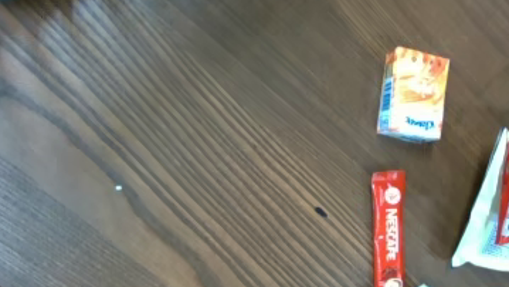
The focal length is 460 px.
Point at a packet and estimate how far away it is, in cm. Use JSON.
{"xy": [411, 105], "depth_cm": 39.7}
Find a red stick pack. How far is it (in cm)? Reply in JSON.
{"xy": [389, 181], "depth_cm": 41.3}
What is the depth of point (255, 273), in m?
0.392
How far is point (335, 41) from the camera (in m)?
0.404
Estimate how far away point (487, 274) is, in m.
0.461
